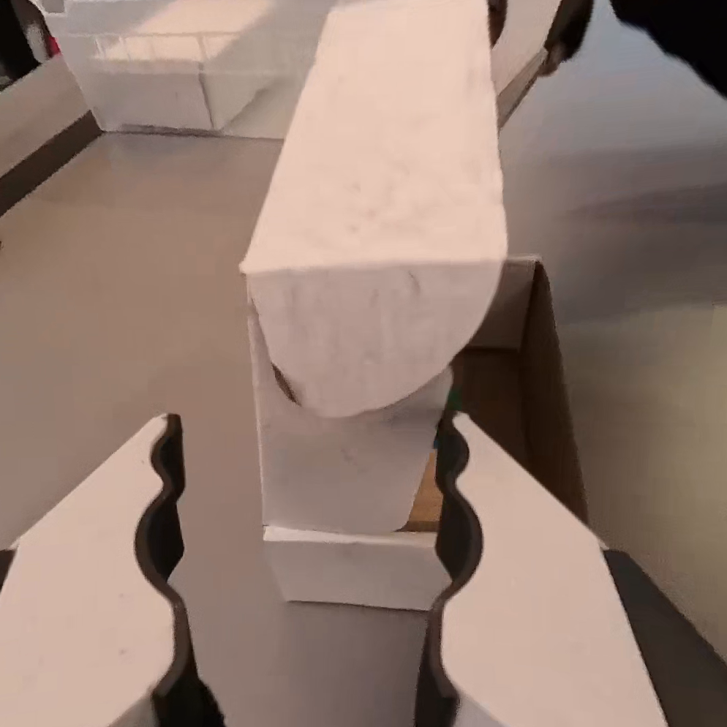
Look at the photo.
**Question:** So which is further, the spot at (x=63, y=702) or the spot at (x=569, y=604)?
**Answer:** The spot at (x=569, y=604).

**Question:** If you measured straight from the spot at (x=167, y=687) to the spot at (x=380, y=373) with a ruler, what would you get?
**Answer:** About 7 cm.

**Question:** Is the camera closer to the spot at (x=208, y=145) than to the spot at (x=656, y=162)?
**Answer:** No.

**Question:** For this photo, is the spot at (x=167, y=687) or the spot at (x=440, y=197) closer to the camera?
**Answer:** The spot at (x=167, y=687).

**Question:** Depth reading at the spot at (x=380, y=373)?
**Answer:** About 12 cm.

**Question:** How far is it from the spot at (x=656, y=162) over to the spot at (x=63, y=702)?
**Answer:** About 49 cm.

